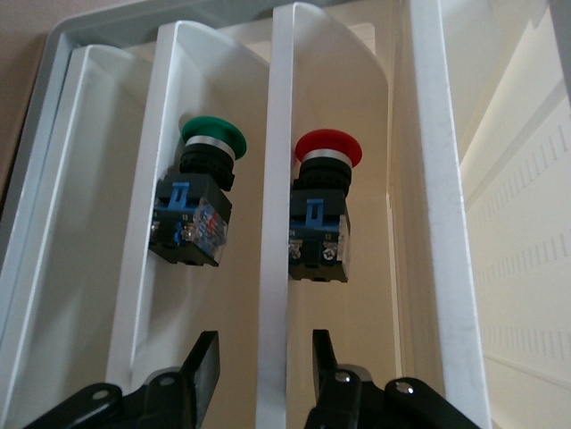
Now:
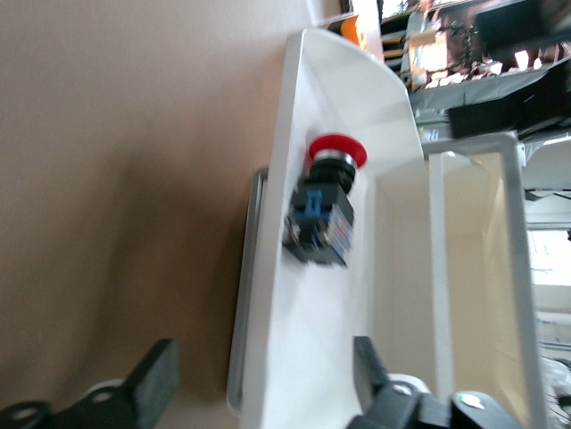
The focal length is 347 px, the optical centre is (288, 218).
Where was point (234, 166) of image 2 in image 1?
out of view
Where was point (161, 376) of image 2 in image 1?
on the gripper
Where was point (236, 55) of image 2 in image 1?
out of view
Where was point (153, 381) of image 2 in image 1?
on the gripper
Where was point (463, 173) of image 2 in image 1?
[458, 24]
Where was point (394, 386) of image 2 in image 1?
on the gripper
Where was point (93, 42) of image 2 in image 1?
out of view
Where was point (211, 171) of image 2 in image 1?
out of view
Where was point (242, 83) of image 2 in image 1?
out of view
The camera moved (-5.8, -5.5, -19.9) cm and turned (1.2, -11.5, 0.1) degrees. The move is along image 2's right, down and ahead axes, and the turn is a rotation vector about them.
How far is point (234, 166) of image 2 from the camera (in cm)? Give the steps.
In image 1: out of view, so can't triangulate
Depth by eye ≈ 40.6 cm
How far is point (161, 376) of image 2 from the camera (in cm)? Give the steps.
In image 1: it moves with the camera, so can't triangulate
Depth by eye ≈ 13.5 cm
